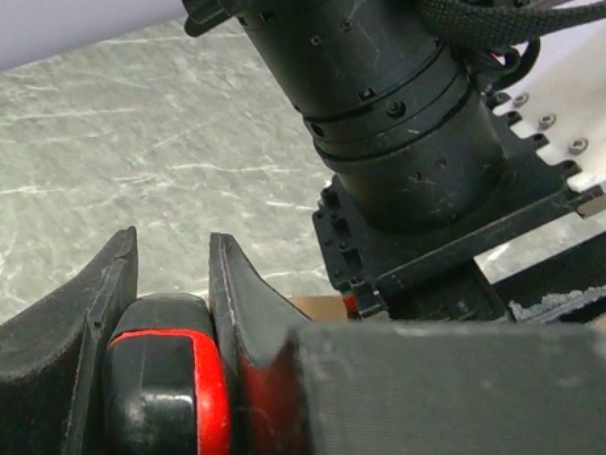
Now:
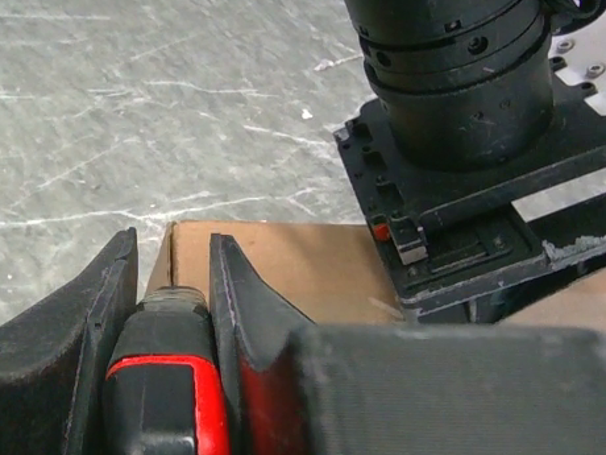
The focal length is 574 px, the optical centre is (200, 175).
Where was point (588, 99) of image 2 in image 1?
[539, 150]
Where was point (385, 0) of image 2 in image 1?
[301, 81]
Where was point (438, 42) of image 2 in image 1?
[358, 111]
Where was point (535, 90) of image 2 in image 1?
[472, 146]
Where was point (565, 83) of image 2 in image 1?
[518, 136]
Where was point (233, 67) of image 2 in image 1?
[254, 146]
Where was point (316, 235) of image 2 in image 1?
[305, 309]
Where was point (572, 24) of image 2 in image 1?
[501, 80]
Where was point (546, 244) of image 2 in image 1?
[512, 305]
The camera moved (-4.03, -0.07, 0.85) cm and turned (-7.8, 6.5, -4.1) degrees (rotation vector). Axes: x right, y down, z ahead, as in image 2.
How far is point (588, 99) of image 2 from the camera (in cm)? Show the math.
Same point in image 1: (539, 150)
Lens distortion: small
Corrected for the turn = (539, 150) rotated by (7.8, -6.5, 4.1) degrees = (463, 96)
Parallax in x = 463 - 588 = -125 px
Pixels from centre = 463 - 200 = 263 px
Depth = (focal length * move right - pixels from centre * move ahead) / parallax = (574 * (-4.03) - 263 * 0.85) / (-125) = (-2313.22 - 223.55) / (-125) = -2536.77 / (-125) = 20.3 cm
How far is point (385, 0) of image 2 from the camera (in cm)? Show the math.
Same point in image 1: (301, 81)
Lens distortion: small
Corrected for the turn = (301, 81) rotated by (7.8, -6.5, 4.1) degrees = (246, 6)
Parallax in x = 246 - 385 = -139 px
Pixels from centre = 246 - 200 = 46 px
Depth = (focal length * move right - pixels from centre * move ahead) / parallax = (574 * (-4.03) - 46 * 0.85) / (-139) = (-2313.22 - 39.1) / (-139) = -2352.32 / (-139) = 16.9 cm
